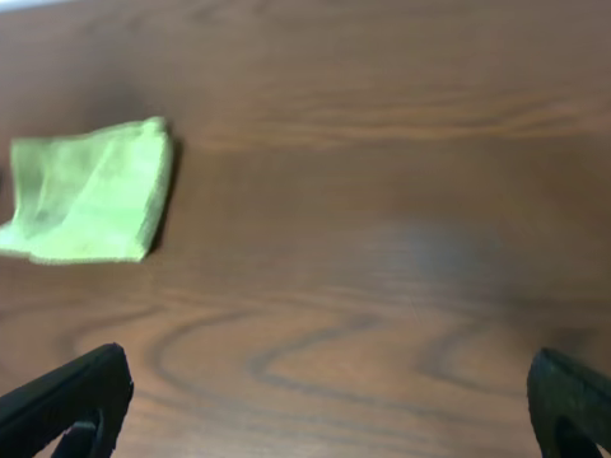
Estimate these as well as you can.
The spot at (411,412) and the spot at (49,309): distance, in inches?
Roughly 14.2 inches.
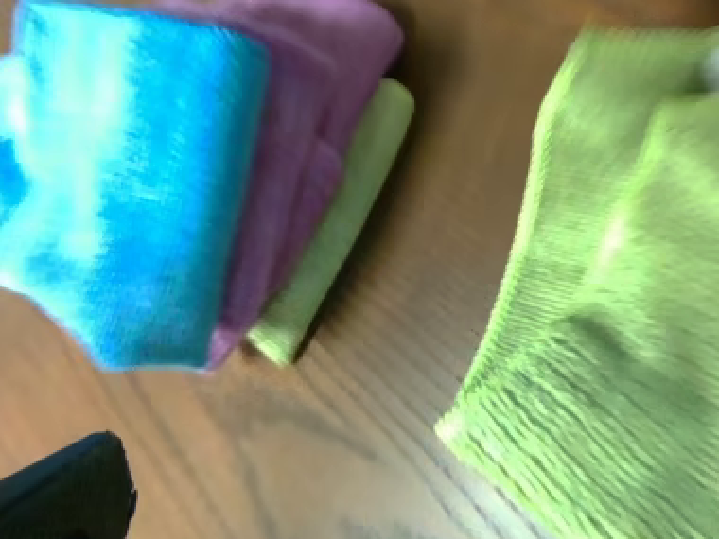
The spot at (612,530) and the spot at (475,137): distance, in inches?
Roughly 5.9 inches.
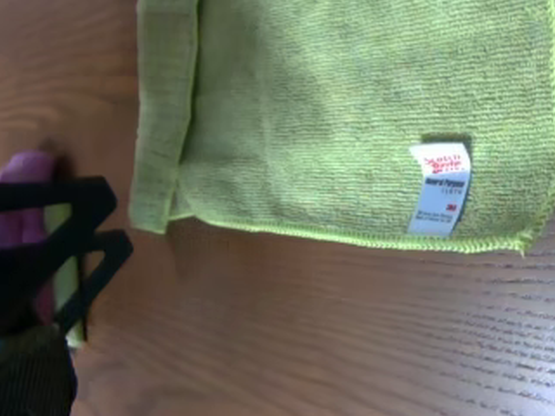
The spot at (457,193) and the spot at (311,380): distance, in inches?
Roughly 5.0 inches.
